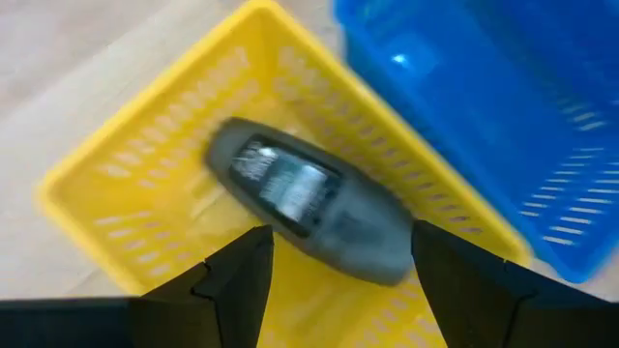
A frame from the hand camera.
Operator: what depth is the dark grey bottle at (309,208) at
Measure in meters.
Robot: 0.132 meters
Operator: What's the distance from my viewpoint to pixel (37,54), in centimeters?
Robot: 16.6 centimeters
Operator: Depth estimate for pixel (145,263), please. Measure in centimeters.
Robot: 12.1 centimeters
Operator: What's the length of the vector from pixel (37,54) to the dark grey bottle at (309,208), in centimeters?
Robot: 17.0 centimeters
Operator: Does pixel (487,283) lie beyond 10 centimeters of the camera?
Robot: No
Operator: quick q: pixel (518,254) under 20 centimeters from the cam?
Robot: Yes
